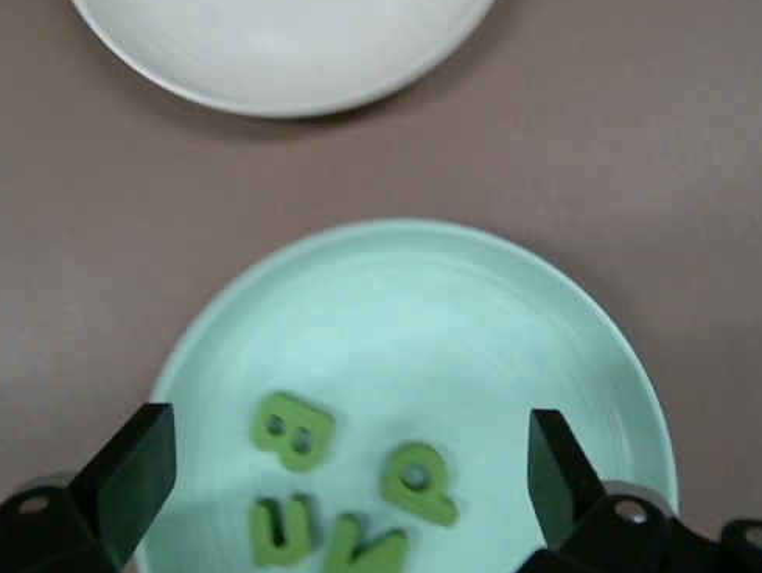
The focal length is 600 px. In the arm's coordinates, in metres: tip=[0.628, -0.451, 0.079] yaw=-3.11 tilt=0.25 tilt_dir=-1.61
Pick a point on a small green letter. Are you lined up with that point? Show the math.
Small green letter: pixel (290, 428)
Spot straight below the gripper: (362, 395)
Error right in the image ≈ -0.028 m
Error up in the image ≈ -0.011 m
Image right, in the arm's axes = (cos(yaw), sin(yaw)) = (cos(-3.11), sin(-3.11)) = (-1.000, -0.032)
Image up, in the arm's axes = (-sin(yaw), cos(yaw)) = (0.032, -1.000)
Move = error right × image right + error up × image up = -0.028 × (-1.000, -0.032) + (-0.011) × (0.032, -1.000) = (0.028, 0.012) m
Target = tip + move = (0.628, -0.451) + (0.028, 0.012) = (0.656, -0.439) m
Length of the move = √(0.028² + 0.012²) = 0.030 m
Lined up (within 0.02 m)? 0.030 ≥ 0.02, so no
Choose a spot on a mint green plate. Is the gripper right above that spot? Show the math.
Mint green plate: pixel (422, 330)
Spot straight below the gripper: (362, 395)
Error right in the image ≈ 0.024 m
Error up in the image ≈ 0.024 m
Image right, in the arm's axes = (cos(yaw), sin(yaw)) = (cos(-3.11), sin(-3.11)) = (-1.000, -0.032)
Image up, in the arm's axes = (-sin(yaw), cos(yaw)) = (0.032, -1.000)
Move = error right × image right + error up × image up = 0.024 × (-1.000, -0.032) + 0.024 × (0.032, -1.000) = (-0.023, -0.025) m
Target = tip + move = (0.628, -0.451) + (-0.023, -0.025) = (0.605, -0.476) m
Length of the move = √((-0.023)² + (-0.025)²) = 0.034 m
Lined up (within 0.02 m)? 0.034 ≥ 0.02, so no
